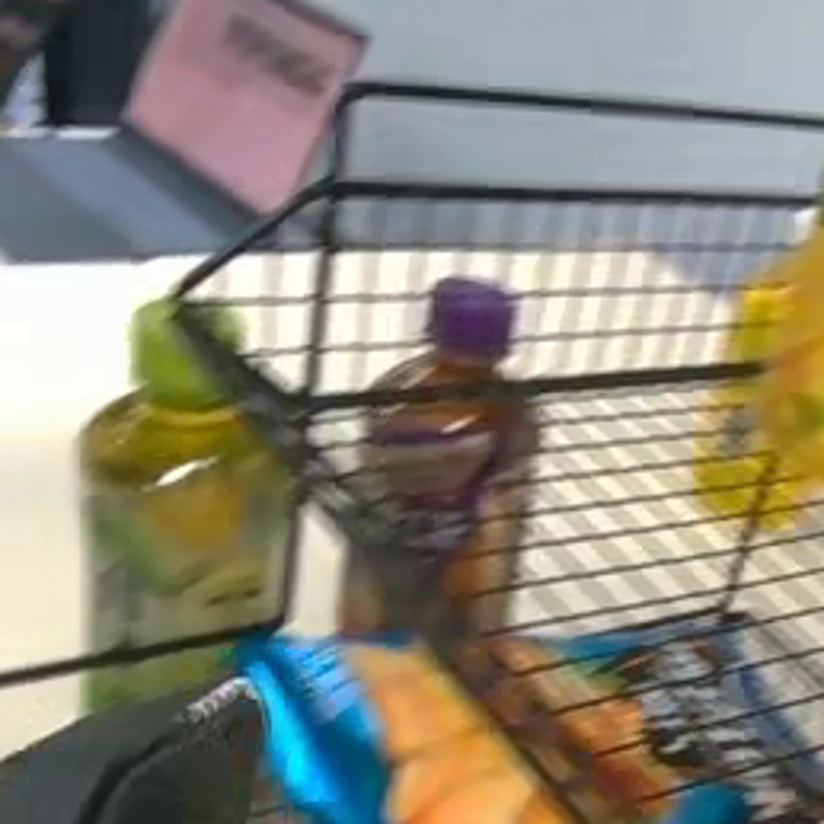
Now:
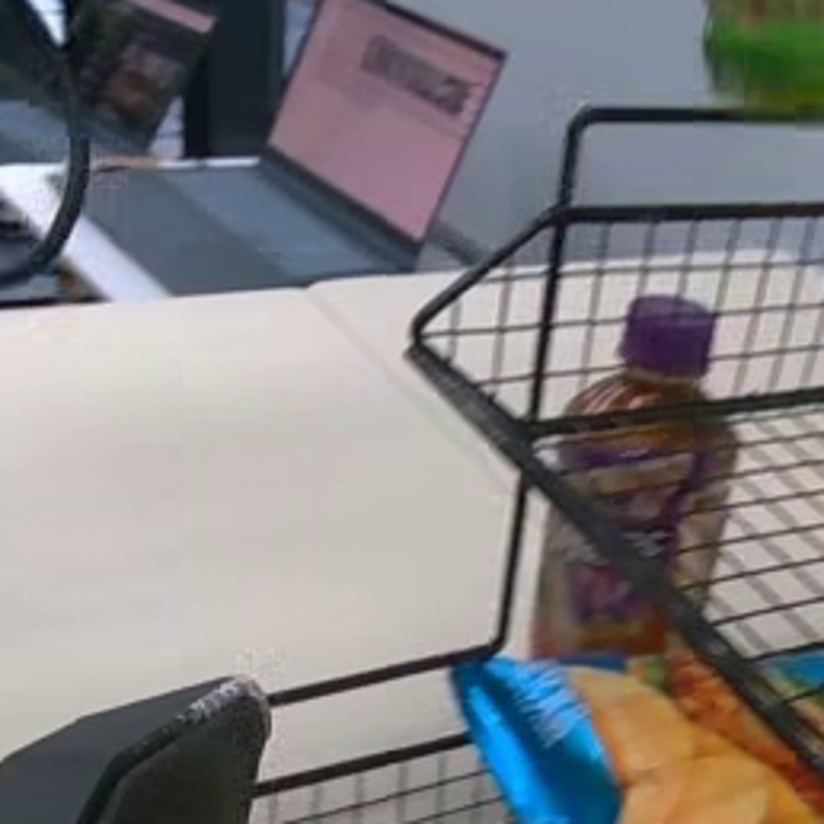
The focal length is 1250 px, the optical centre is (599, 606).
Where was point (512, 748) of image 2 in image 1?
[289, 727]
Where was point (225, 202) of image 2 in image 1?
[74, 173]
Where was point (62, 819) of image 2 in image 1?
on the gripper
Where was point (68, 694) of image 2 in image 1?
out of view
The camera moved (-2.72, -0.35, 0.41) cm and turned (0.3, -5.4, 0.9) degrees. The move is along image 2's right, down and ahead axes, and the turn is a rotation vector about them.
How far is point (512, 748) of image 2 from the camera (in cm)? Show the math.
Same point in image 1: (289, 727)
Lens distortion: small
With the camera's turn undone = (289, 727) rotated by (-0.3, 5.4, -0.9) degrees = (413, 735)
Shift in x = 413 - 512 = -99 px
Pixels from centre = 413 - 599 = -186 px
Depth = (focal length · move right - pixels from centre · move ahead) / shift = (1250 · (-2.72) - (-186) · 0.41) / (-99) = (-3400 - (-76.26)) / (-99) = -3323.74 / (-99) = 33.6 cm
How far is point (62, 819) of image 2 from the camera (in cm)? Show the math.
Same point in image 1: it moves with the camera, so can't triangulate
Estimated depth ≈ 7.0 cm
